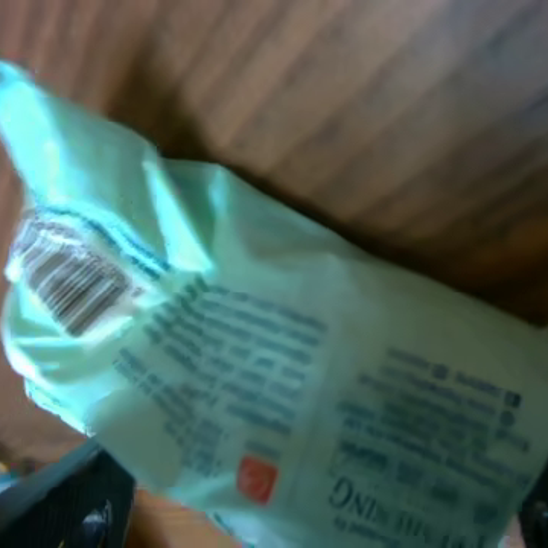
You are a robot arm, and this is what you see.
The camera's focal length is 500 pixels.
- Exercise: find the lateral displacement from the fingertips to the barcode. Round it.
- Just about 4 cm left.
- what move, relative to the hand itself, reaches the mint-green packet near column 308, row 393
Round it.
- Go 0 cm left, 2 cm up and 1 cm back.
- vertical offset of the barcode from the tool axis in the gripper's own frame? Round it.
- Roughly 3 cm up.
